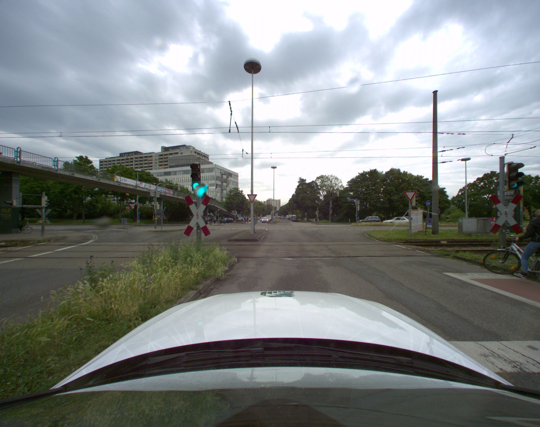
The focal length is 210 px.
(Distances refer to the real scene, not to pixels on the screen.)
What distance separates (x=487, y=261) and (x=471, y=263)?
4.20 feet

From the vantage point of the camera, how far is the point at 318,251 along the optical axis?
9.23m

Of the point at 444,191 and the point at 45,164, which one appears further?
the point at 444,191

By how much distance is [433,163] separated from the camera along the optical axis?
604 inches

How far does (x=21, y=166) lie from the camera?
17.2m

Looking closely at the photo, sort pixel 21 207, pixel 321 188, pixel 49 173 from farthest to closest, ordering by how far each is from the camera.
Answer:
1. pixel 321 188
2. pixel 49 173
3. pixel 21 207

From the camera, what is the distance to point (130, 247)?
10967 millimetres

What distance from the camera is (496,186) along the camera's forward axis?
17.5 metres

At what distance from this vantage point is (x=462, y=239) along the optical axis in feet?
44.9

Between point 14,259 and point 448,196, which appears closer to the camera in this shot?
point 14,259

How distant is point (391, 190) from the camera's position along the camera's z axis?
49.5m

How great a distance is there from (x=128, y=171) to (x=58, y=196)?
17298 mm

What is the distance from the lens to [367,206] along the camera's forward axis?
59087 mm

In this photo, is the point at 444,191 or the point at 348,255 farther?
the point at 444,191

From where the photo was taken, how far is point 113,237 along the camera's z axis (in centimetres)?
1575

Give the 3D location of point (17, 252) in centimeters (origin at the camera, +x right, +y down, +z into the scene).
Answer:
(-1147, 177, 960)

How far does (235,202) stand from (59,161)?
3273 centimetres

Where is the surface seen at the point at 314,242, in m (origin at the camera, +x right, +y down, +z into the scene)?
(2.81, 1.75, 12.63)

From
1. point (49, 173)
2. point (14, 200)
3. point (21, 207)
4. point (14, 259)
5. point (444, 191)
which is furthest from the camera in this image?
point (444, 191)

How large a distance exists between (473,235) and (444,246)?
227 inches

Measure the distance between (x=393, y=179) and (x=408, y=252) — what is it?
50.8 metres

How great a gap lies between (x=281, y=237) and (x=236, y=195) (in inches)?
1550

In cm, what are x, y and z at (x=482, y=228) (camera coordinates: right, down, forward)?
(1569, 106, 1474)
